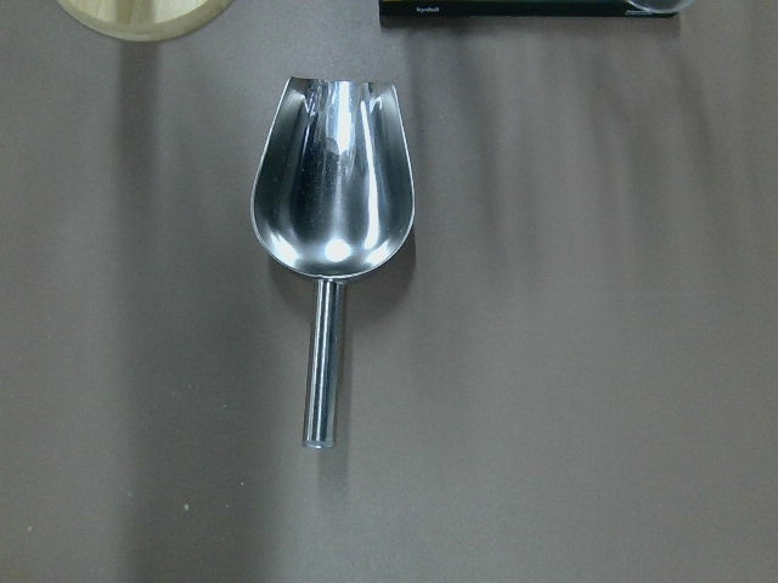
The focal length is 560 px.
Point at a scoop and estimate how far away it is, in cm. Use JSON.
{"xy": [332, 219], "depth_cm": 34.4}
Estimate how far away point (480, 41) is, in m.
0.387
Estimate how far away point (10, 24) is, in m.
0.379
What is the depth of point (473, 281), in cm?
37.1
